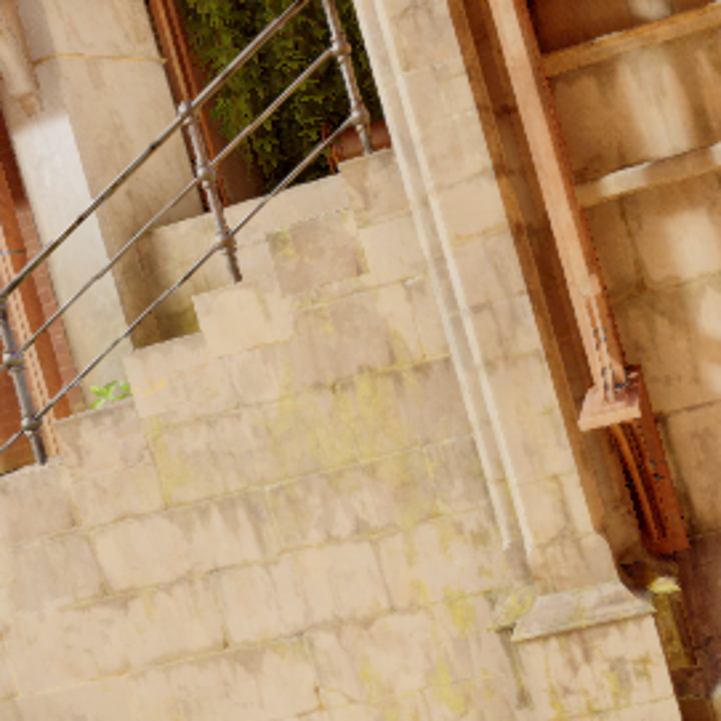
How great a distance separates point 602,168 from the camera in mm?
3982

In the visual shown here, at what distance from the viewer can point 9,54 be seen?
715 centimetres

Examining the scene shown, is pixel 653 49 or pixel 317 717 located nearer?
pixel 653 49

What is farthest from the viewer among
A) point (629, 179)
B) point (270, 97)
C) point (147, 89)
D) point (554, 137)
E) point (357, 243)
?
point (270, 97)

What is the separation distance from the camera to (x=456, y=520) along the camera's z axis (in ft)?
14.4

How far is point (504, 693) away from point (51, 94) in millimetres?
5731

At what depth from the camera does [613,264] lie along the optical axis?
4040 mm

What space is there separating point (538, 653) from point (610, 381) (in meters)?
1.36

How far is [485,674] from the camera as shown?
14.7ft

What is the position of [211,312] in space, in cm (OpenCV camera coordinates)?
(-72, -28, 464)

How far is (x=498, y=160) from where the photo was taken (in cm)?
380

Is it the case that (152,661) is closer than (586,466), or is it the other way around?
(586,466)

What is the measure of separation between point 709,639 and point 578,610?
2.11ft

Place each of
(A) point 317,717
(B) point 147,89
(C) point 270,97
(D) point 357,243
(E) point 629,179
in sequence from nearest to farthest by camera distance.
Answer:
(E) point 629,179 < (D) point 357,243 < (A) point 317,717 < (B) point 147,89 < (C) point 270,97

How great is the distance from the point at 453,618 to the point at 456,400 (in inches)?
43.7

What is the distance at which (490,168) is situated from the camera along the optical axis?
12.4 ft

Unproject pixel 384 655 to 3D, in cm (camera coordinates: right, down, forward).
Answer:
(18, 148, 463)

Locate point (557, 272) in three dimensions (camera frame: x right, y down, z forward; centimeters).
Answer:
(95, -42, 394)

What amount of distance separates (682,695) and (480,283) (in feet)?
6.85

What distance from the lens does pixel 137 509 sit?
495 centimetres

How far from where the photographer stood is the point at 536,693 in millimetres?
3983

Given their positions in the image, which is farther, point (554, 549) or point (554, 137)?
point (554, 549)

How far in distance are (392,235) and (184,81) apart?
4.53m
